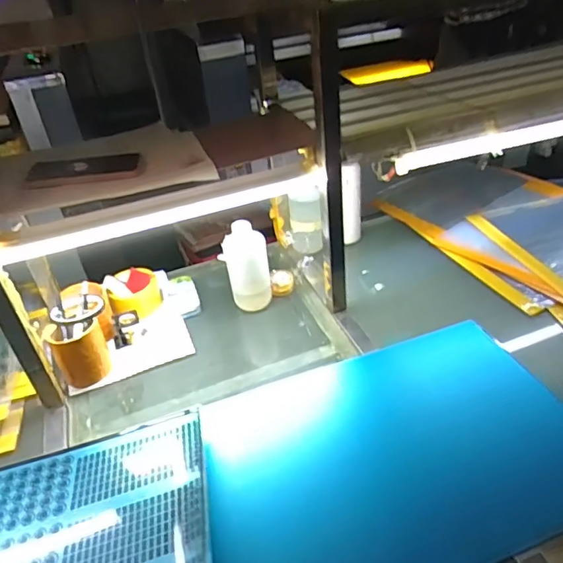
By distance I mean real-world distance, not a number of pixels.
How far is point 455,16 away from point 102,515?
2249 millimetres

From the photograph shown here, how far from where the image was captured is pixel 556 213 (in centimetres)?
118.4

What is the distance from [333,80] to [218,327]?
48.8cm

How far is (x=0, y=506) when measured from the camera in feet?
2.191

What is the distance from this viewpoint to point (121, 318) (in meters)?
0.903

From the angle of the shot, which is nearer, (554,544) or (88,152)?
(554,544)

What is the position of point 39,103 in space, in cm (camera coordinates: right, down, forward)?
(-77.6, -57.2, 161.2)

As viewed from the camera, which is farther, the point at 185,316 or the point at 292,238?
the point at 292,238

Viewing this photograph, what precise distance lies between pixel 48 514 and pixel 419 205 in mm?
1119

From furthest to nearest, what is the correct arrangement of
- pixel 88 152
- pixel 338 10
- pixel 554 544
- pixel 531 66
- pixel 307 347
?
pixel 531 66, pixel 307 347, pixel 88 152, pixel 338 10, pixel 554 544

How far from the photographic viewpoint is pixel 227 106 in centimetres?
190.9

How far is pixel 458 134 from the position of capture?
2.720 ft

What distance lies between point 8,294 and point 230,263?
0.373 m

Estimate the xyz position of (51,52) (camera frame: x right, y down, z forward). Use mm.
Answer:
(-800, -797, 1748)

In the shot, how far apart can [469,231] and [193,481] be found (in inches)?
32.68

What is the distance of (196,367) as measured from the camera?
0.878m

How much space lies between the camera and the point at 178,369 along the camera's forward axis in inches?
34.48

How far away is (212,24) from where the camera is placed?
2185 millimetres

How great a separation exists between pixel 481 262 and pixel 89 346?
0.765 meters

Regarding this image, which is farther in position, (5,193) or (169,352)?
(169,352)

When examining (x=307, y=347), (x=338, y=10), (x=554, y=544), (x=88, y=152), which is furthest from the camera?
(x=307, y=347)

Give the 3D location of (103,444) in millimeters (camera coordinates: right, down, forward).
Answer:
(-256, 234, 722)

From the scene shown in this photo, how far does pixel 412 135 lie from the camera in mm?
808
